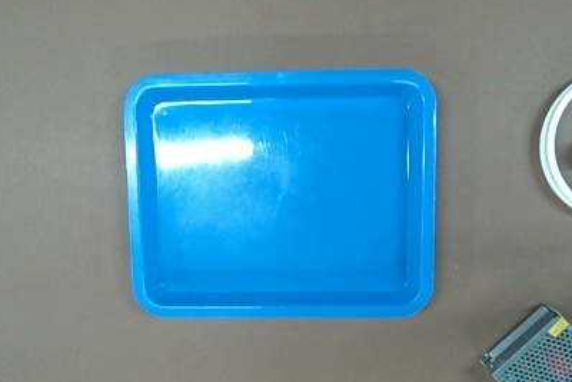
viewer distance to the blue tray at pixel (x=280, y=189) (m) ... 0.624
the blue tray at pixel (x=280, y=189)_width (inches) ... 13.0
